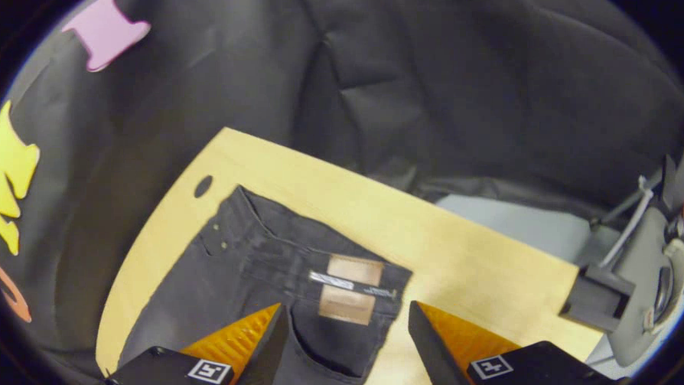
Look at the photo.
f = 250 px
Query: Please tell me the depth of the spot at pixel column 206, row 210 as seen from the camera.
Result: The spot at pixel column 206, row 210 appears at a camera distance of 37.6 cm.
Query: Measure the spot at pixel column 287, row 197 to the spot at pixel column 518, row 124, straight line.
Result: The distance of the spot at pixel column 287, row 197 from the spot at pixel column 518, row 124 is about 69.4 cm.
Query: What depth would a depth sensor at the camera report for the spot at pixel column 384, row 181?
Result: The depth of the spot at pixel column 384, row 181 is 104.9 cm.
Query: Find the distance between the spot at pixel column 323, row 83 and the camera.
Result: Relative to the camera, the spot at pixel column 323, row 83 sits at a depth of 70.1 cm.
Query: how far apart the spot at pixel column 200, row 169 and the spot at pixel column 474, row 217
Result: Between the spot at pixel column 200, row 169 and the spot at pixel column 474, row 217, the distance is 100.5 cm.
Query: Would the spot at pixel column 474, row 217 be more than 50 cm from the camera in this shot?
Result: Yes.
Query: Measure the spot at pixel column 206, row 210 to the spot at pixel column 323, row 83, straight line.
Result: The 3D distance between the spot at pixel column 206, row 210 and the spot at pixel column 323, row 83 comes to 56.1 cm.
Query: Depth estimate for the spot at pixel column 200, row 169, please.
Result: The distance from the camera to the spot at pixel column 200, row 169 comes out to 46.7 cm.
